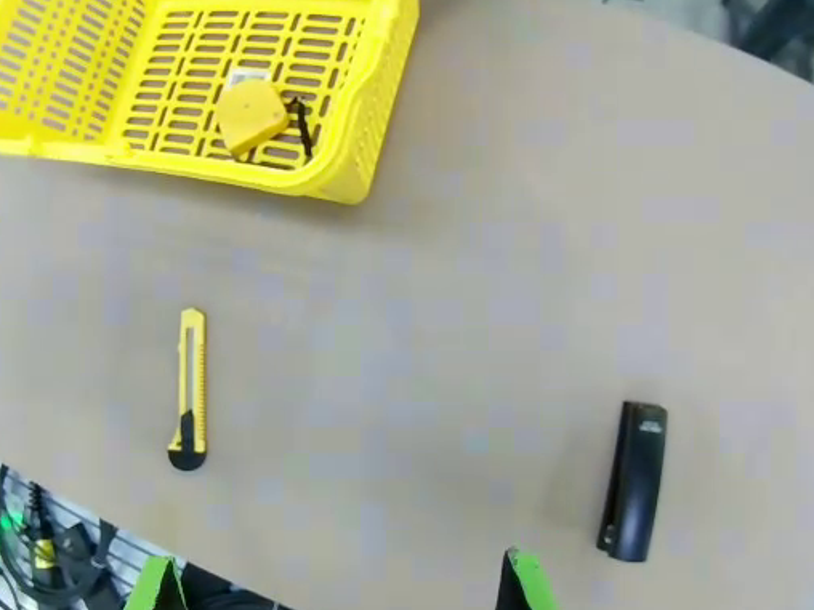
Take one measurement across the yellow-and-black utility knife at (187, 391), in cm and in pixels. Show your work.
Physical size ≈ 14.4 cm
Opposite edges: (187, 308), (187, 469)
Size in the image = 469 − 308 = 161 px
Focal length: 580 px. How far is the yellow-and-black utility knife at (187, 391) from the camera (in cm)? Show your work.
Distance = focal length × physical size ÷ size in the image = 580 × 14.4 ÷ 161 = 51.9 cm
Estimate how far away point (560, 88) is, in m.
0.41
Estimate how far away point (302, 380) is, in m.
0.48
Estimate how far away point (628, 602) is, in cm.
41.8
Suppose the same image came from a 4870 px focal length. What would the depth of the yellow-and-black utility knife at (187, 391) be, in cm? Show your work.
Distance = focal length × physical size ÷ size in the image = 4870 × 14.4 ÷ 161 = 435.6 cm
